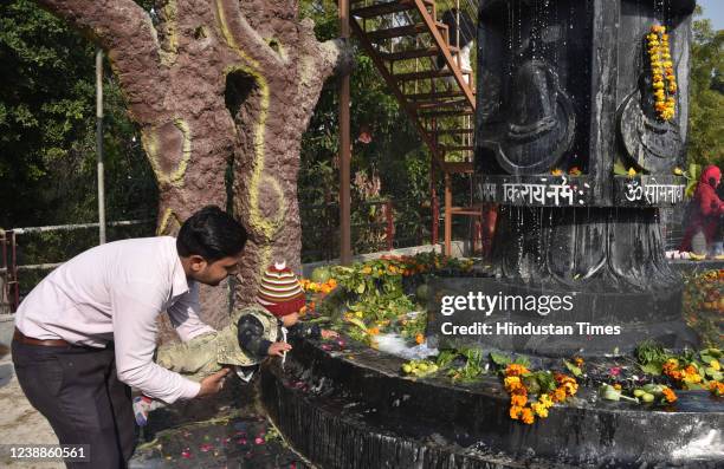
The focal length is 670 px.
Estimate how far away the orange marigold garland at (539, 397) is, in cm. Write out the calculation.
Edges: (503, 387), (578, 387)
Physical span ≈ 35.9 cm
Apparent span = 578 − 503 = 75 px
Distance = focal length × physical span ÷ apparent span = 670 × 35.9 ÷ 75 = 320.7 cm
